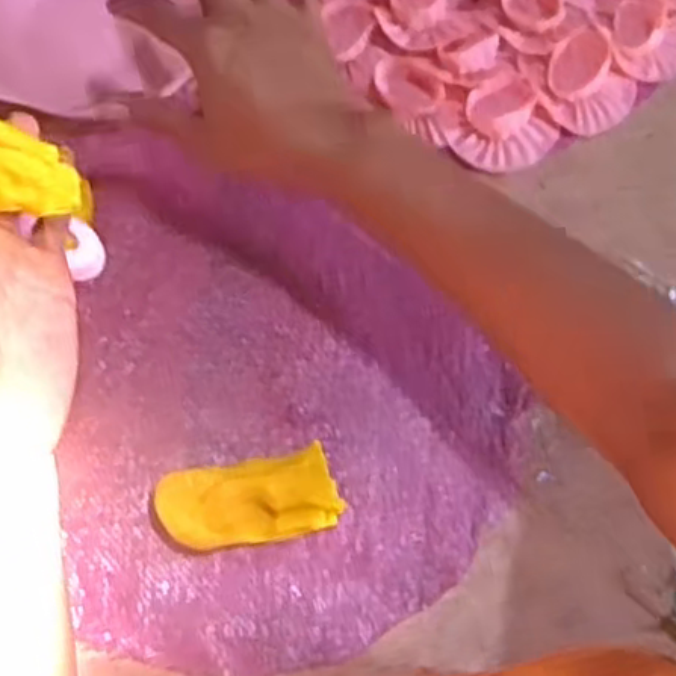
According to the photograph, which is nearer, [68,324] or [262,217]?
[68,324]

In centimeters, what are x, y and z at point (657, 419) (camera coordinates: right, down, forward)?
(13.7, 3.5, 42.2)

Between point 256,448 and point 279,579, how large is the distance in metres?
0.077

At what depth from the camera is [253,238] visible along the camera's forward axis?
615 millimetres

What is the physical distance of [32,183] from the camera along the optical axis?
413 mm

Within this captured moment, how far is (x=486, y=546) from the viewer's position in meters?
0.563

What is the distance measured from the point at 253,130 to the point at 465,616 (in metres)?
0.289

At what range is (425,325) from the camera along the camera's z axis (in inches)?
23.67

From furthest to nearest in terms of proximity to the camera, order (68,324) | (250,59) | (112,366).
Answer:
1. (112,366)
2. (250,59)
3. (68,324)

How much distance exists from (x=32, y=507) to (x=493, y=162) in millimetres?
374

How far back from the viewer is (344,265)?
61.0 centimetres

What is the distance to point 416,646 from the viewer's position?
1.788 ft

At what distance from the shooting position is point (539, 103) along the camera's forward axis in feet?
2.105

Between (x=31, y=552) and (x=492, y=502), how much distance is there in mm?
274

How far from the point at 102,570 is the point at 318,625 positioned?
12.4 cm

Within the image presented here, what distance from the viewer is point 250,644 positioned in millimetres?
539

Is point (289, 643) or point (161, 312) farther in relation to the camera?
point (161, 312)

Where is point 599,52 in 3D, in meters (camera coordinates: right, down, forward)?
(0.170, -0.185, 0.654)

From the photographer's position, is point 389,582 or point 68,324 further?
point 389,582

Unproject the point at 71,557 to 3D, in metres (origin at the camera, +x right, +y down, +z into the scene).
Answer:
(-0.149, 0.123, 0.554)

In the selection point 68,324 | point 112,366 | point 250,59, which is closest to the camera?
point 68,324

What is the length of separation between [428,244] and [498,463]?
0.520ft

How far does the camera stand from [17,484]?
15.15 inches
